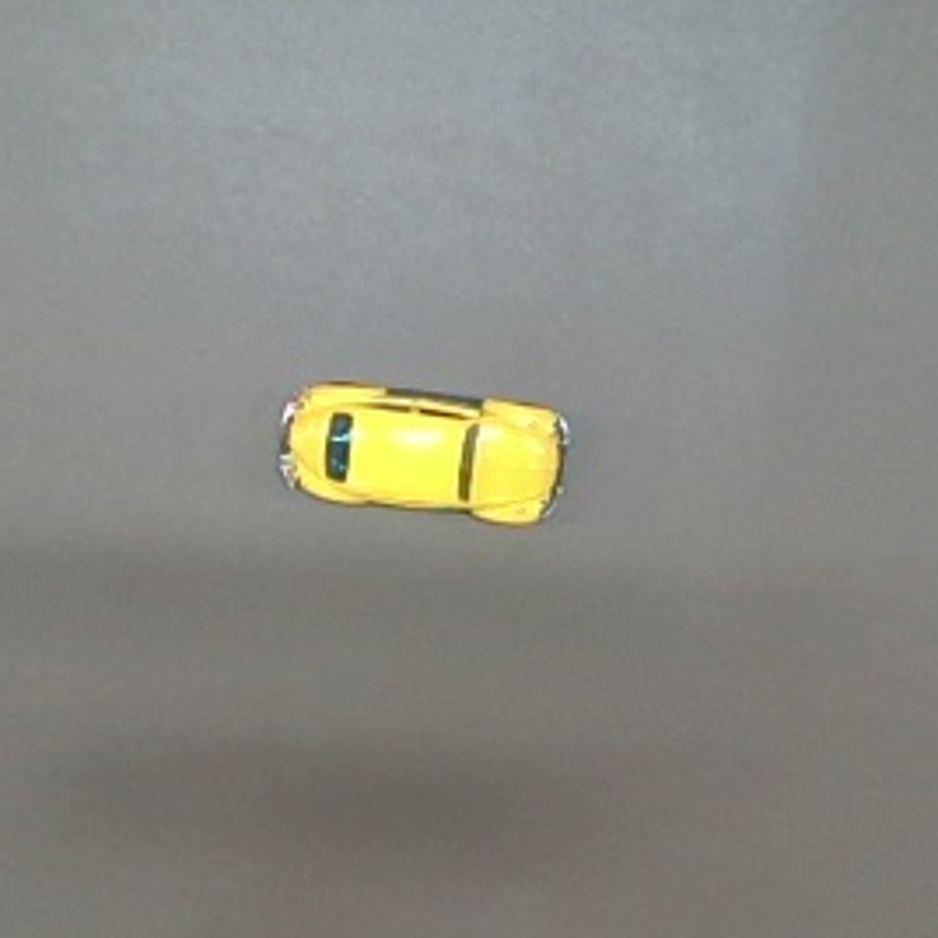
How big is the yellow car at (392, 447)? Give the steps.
Physical size ≈ 11.0 cm
Edges: (280, 433), (561, 469)
Size in pixels = sqrt((561 - 280)^2 + (469 - 433)^2) = 283 px
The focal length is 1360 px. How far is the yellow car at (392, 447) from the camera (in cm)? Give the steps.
Depth = focal length * physical size / size in pixels = 1360 * 11.0 / 283 = 52.9 cm
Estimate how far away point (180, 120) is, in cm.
52.2
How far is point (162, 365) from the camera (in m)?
0.541
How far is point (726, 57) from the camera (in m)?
0.521
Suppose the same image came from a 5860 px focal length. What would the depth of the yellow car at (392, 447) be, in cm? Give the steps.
Depth = focal length * physical size / size in pixels = 5860 * 11.0 / 283 = 227.8 cm
